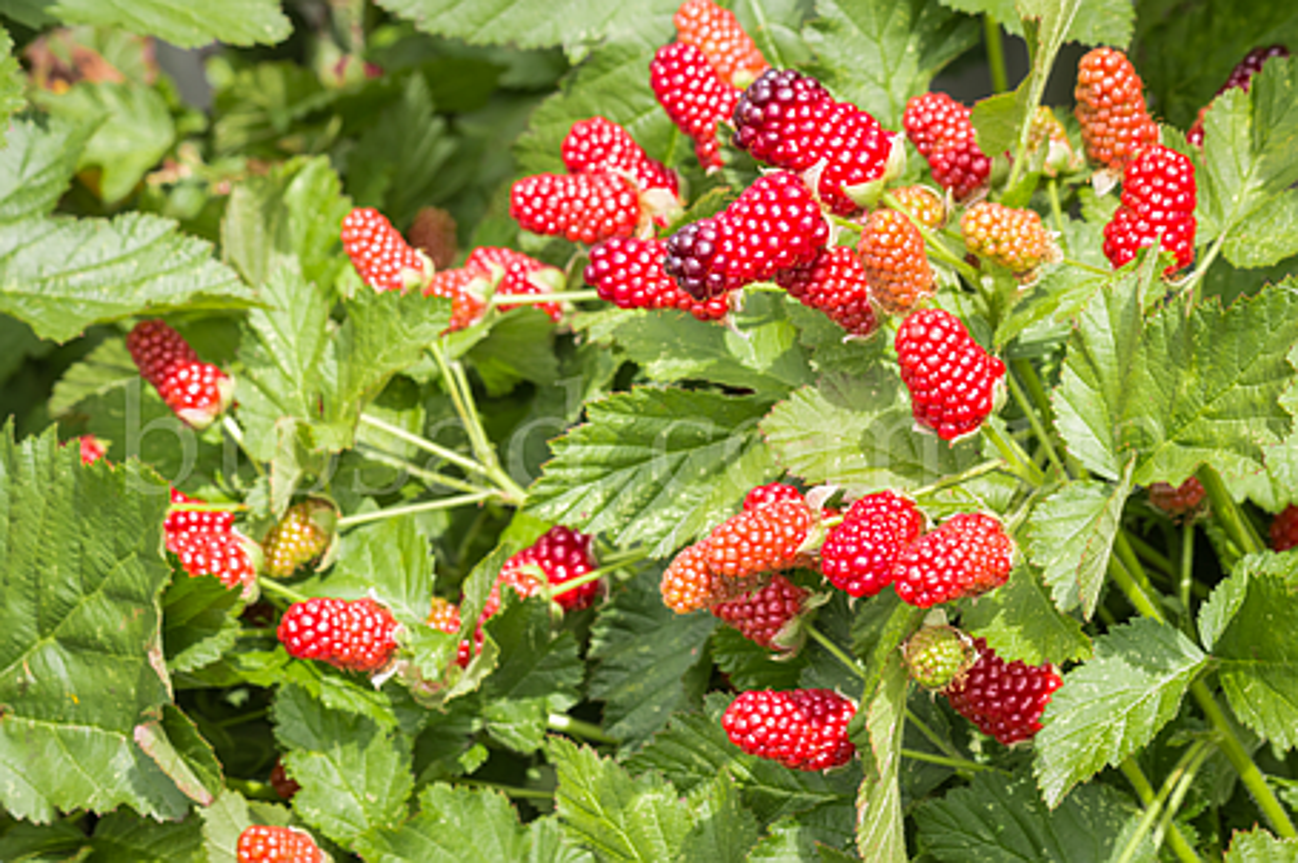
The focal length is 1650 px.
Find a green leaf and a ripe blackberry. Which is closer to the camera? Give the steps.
Green leaf: pixel (656, 467), depth ≈ 36.1 cm
Ripe blackberry: pixel (813, 138), depth ≈ 30.5 cm
Comparison: 30.5 < 36.1
Closer to the camera: ripe blackberry
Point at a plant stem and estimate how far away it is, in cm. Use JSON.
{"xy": [413, 510], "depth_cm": 39.3}
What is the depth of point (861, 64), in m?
0.401
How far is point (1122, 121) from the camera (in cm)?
33.0
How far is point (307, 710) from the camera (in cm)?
38.1
